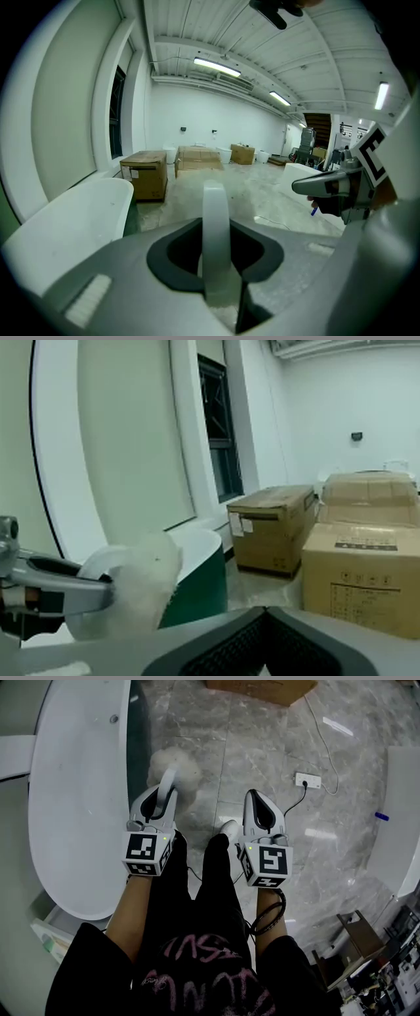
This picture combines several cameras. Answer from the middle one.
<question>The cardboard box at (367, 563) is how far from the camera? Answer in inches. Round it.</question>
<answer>21 inches</answer>
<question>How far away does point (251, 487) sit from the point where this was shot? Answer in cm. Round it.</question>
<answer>219 centimetres</answer>
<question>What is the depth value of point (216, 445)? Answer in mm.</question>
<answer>2061 millimetres</answer>
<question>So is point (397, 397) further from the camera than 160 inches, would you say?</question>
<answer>No</answer>
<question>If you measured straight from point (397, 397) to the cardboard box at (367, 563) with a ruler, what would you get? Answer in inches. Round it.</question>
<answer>117 inches</answer>
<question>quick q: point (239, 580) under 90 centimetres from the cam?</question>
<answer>No</answer>
